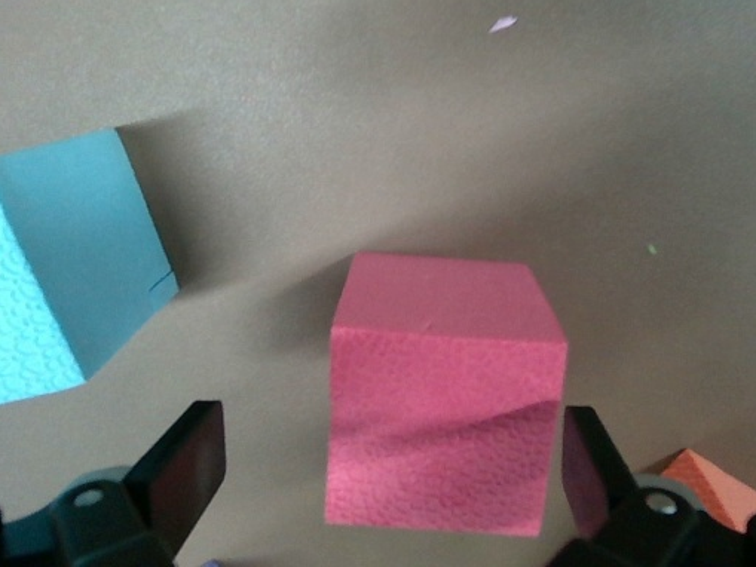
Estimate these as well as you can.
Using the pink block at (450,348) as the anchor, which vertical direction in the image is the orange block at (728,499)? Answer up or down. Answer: down
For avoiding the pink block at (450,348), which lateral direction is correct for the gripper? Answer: left
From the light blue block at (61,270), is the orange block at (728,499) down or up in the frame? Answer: down
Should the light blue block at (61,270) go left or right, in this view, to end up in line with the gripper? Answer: right
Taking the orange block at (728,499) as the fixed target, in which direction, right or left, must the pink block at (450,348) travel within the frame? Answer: right
